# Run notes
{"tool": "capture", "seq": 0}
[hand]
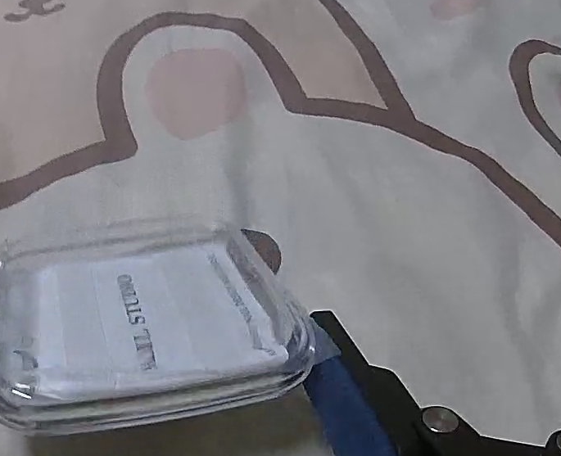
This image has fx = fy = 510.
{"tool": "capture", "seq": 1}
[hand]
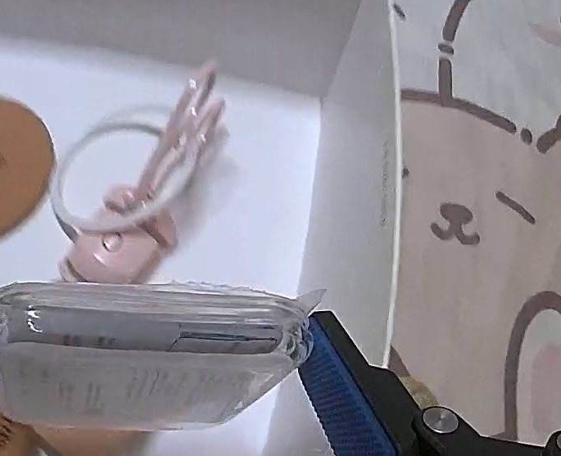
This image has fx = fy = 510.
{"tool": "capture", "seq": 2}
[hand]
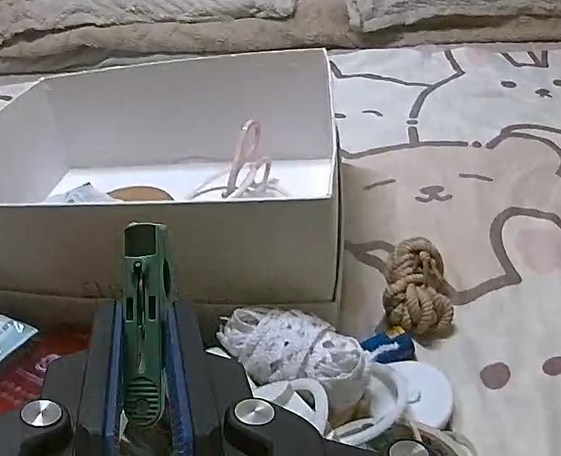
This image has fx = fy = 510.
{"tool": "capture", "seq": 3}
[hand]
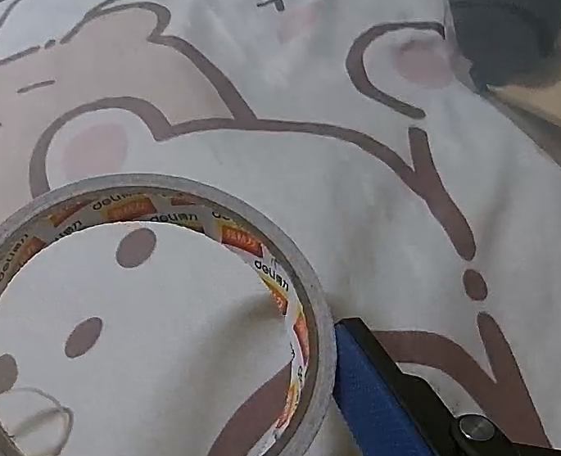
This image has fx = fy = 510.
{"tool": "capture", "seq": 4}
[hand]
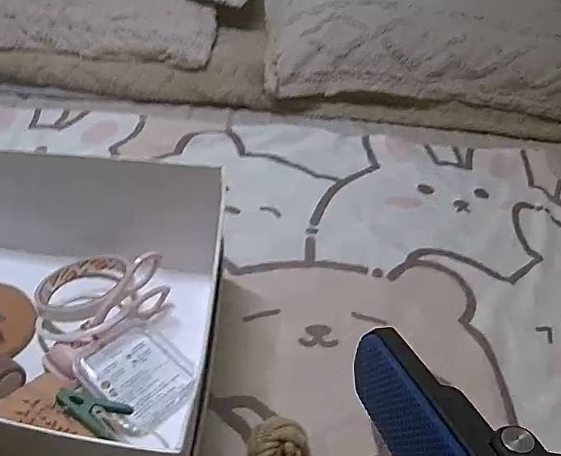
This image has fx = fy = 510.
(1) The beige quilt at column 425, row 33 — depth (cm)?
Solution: 83.0 cm
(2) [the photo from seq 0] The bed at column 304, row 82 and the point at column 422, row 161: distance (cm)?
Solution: 6.2 cm
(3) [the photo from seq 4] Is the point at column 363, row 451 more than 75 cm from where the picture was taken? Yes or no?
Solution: no
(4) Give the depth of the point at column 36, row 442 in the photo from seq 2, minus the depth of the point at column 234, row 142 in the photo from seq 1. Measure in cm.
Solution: -22.2 cm
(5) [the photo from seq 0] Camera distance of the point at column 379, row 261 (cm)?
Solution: 16.5 cm
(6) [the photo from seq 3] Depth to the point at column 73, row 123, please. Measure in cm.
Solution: 30.0 cm
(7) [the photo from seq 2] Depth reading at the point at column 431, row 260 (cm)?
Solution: 34.0 cm
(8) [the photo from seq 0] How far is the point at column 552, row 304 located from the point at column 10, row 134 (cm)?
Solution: 22.0 cm
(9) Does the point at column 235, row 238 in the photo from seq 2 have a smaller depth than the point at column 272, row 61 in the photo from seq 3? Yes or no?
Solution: yes
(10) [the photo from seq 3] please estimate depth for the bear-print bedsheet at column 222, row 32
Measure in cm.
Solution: 34.3 cm
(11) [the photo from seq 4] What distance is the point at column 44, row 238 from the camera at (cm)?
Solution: 44.9 cm
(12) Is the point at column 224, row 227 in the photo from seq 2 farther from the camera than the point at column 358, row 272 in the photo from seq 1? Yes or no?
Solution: yes
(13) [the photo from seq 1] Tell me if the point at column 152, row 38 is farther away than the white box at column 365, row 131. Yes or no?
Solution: yes
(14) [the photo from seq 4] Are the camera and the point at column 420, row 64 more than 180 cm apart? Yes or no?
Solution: no
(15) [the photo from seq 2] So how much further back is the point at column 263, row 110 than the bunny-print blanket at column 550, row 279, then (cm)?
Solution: 14.7 cm
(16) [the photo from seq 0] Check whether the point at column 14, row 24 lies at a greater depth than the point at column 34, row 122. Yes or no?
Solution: yes
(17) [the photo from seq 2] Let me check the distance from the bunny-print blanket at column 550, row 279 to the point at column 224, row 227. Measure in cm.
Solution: 26.0 cm
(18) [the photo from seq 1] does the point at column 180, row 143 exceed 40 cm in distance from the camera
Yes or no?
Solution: no
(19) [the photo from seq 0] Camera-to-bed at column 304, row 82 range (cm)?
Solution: 21.4 cm
